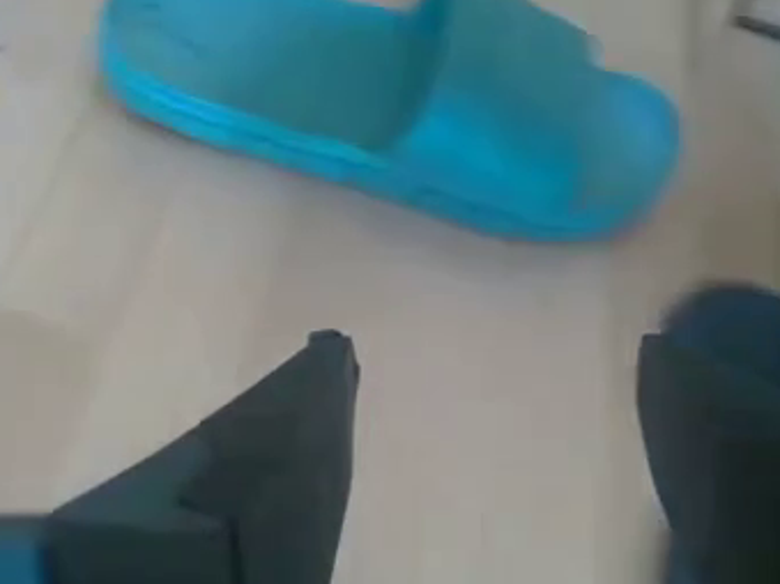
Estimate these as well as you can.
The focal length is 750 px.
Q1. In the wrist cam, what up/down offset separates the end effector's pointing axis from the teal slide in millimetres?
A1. up: 13

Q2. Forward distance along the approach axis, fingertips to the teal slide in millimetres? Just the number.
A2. 193

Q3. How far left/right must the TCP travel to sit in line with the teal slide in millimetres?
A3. left: 2

